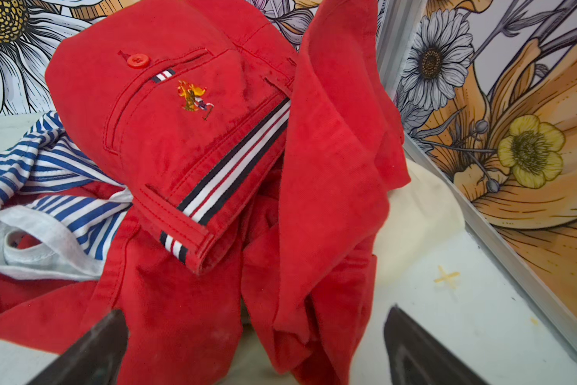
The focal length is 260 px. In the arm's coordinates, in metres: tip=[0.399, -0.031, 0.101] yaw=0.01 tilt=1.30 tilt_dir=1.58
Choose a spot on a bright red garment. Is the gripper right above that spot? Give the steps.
Bright red garment: at (171, 137)
Spot straight below the gripper: (256, 380)
Error right in the image ≈ -0.049 m
Error up in the image ≈ 0.097 m
Image right, in the arm's axes = (cos(yaw), sin(yaw)) = (cos(0.01), sin(0.01)) = (1.000, 0.010)
Image up, in the arm's axes = (-sin(yaw), cos(yaw)) = (-0.010, 1.000)
Move = error right × image right + error up × image up = -0.049 × (1.000, 0.010) + 0.097 × (-0.010, 1.000) = (-0.050, 0.097) m
Goal = tip + move = (0.399, -0.031) + (-0.050, 0.097) = (0.349, 0.066) m
Distance to move = √((-0.050)² + 0.097²) = 0.109 m
Lined up (within 0.02 m)? 0.109 ≥ 0.02, so no
